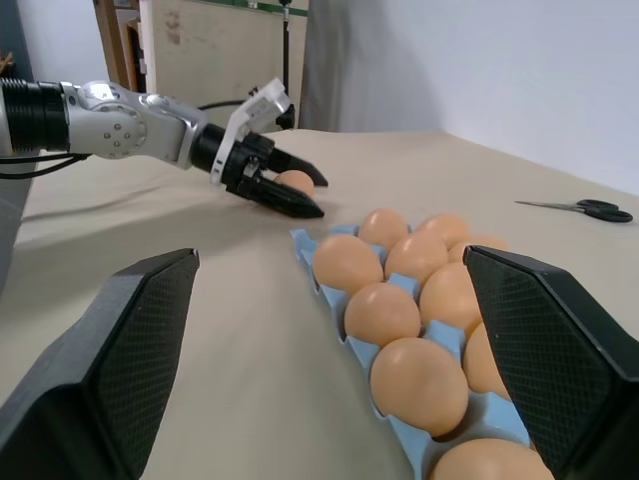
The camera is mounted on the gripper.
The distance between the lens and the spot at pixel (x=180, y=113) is 37.5 cm.
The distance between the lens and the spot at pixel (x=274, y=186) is 38.7 cm.
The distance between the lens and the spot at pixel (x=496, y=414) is 16.3 cm.
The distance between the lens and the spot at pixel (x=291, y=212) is 40.4 cm.
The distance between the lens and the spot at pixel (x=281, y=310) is 27.7 cm.
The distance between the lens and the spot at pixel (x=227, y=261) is 33.5 cm.
